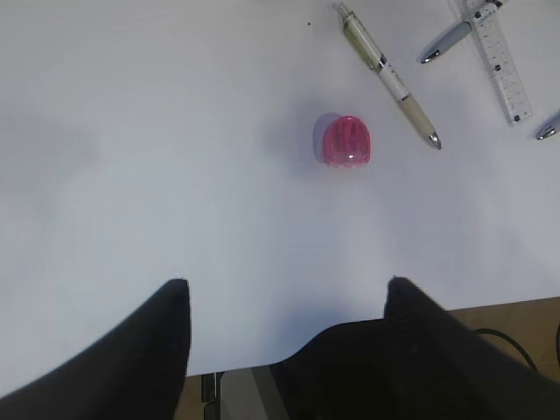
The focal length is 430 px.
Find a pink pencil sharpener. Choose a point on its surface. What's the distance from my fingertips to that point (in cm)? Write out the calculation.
Where the fingertips would meet: at (288, 309), depth ≈ 12.0 cm
Pink pencil sharpener: at (346, 143), depth ≈ 34.8 cm
Ahead = object depth - fingertip depth = 34.8 - 12.0 = 22.8 cm
Right of the fingertips ≈ 5.1 cm
Down from the fingertips ≈ -7.4 cm
Total distance = √(ahead² + right² + down²) = √(22.8² + 5.1² + (-7.4)²) = 24.5 cm
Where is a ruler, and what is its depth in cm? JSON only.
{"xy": [500, 79], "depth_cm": 39.4}
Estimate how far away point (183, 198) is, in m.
0.33
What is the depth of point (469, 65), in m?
0.39
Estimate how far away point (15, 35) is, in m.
0.31
